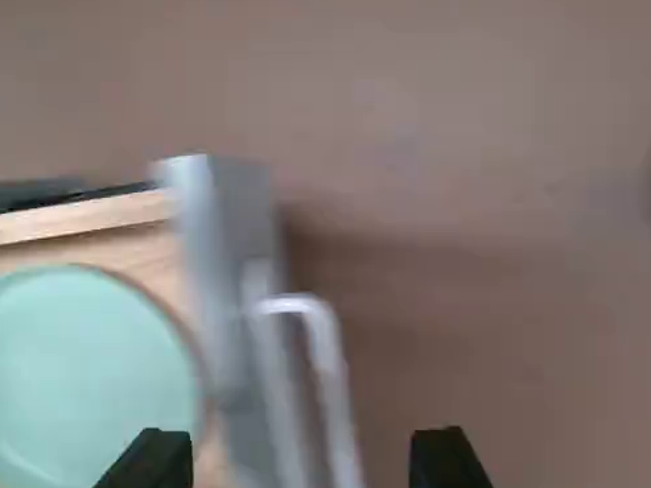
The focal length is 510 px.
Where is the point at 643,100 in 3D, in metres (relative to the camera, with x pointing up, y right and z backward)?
(0.129, 0.287, -0.460)

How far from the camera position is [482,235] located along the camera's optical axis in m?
0.492

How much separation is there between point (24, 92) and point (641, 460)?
73.0cm

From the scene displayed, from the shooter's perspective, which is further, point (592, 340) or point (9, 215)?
point (592, 340)

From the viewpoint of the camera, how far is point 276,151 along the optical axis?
0.498 metres

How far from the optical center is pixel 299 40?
0.481 m

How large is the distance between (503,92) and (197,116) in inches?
11.30

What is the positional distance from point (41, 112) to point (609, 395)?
635 mm

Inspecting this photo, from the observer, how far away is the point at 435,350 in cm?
51.3

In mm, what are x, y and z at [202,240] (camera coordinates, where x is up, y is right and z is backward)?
(1, -56, -235)

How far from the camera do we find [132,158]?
0.512 m

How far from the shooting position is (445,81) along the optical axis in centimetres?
47.4

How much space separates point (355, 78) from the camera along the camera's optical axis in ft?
1.578

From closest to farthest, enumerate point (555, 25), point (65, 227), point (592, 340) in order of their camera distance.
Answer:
point (65, 227), point (555, 25), point (592, 340)

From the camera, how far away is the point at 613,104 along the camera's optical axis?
0.463m

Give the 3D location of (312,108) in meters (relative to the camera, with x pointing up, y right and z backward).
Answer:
(0.126, -0.012, -0.489)

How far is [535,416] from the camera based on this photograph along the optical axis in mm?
515

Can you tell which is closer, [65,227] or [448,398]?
[65,227]

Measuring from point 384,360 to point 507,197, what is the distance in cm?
20.2

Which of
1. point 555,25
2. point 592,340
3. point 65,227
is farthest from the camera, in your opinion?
point 592,340

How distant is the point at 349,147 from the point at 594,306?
0.941 feet

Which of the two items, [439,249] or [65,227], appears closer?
[65,227]

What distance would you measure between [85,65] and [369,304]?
14.12 inches
